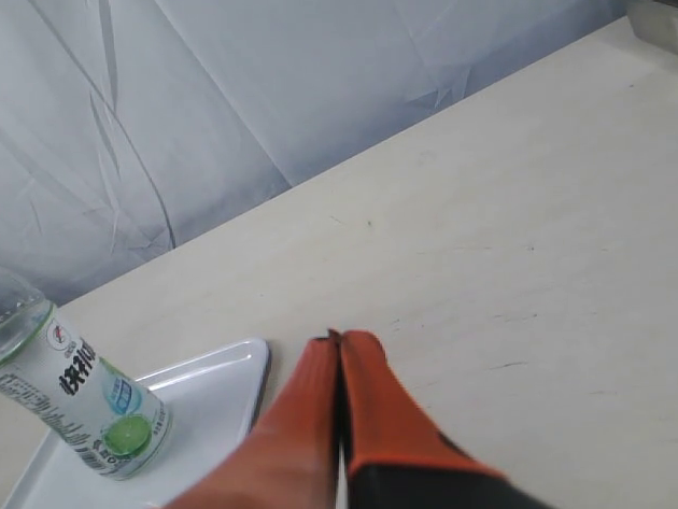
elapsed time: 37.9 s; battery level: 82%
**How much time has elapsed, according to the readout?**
37.9 s

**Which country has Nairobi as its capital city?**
Kenya

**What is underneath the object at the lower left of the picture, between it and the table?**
It is a white, shallow tray with rounded corners.

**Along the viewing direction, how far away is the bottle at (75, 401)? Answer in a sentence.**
The camera's distance to the bottle at (75, 401) comes out to 39.3 centimeters.

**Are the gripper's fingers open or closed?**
Closed

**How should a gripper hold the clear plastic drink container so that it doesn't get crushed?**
Gently, around its middle

